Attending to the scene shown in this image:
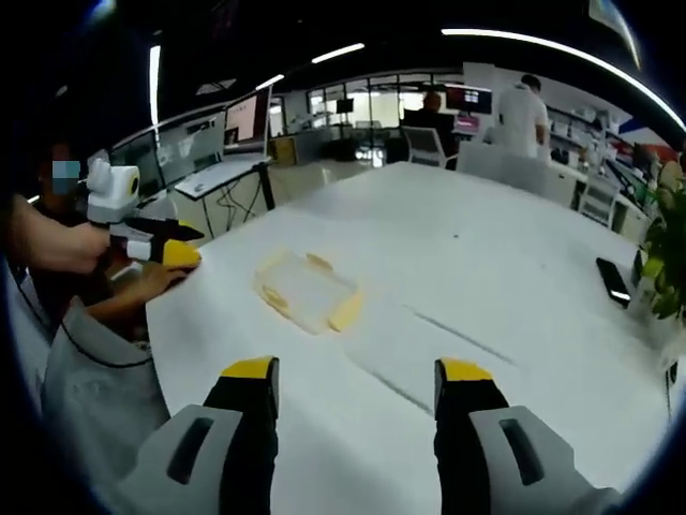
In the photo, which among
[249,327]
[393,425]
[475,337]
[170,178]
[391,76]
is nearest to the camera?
[393,425]

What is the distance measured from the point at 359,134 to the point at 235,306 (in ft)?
16.98

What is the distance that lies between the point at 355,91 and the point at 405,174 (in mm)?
5427

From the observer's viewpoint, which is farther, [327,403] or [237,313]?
[237,313]

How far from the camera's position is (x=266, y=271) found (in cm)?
39.8

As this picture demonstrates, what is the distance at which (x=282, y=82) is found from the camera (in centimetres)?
438.1

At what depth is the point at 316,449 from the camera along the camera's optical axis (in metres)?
0.16

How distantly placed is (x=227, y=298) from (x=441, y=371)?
14.17 inches

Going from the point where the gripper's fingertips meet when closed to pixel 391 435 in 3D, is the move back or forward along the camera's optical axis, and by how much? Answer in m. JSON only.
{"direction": "forward", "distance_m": 0.044}

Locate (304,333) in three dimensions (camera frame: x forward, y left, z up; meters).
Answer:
(0.285, 0.063, -0.096)

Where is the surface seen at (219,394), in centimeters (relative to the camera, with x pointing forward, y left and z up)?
(6.6, 5.2, -5.2)

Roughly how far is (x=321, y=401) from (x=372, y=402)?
54 millimetres

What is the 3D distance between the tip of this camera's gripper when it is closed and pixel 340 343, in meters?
0.15

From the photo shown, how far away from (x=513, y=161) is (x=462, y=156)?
0.843 ft

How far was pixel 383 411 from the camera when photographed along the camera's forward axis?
194mm

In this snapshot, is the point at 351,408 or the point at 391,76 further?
the point at 391,76

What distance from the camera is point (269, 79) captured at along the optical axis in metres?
4.17

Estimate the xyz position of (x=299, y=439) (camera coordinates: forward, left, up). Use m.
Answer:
(0.170, 0.053, -0.179)

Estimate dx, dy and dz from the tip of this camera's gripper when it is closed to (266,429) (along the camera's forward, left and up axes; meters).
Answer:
(-0.069, 0.042, -0.004)

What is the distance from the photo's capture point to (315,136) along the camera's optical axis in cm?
455.9

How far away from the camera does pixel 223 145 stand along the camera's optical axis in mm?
740

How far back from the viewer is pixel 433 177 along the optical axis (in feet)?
2.72

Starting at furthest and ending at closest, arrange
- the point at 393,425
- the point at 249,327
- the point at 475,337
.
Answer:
the point at 249,327, the point at 475,337, the point at 393,425

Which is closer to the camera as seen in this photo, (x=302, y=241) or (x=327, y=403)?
(x=327, y=403)

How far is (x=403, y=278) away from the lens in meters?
0.36

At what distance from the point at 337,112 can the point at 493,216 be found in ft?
16.39

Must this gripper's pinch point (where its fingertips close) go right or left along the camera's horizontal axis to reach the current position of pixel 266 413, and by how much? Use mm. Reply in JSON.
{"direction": "left", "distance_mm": 43}
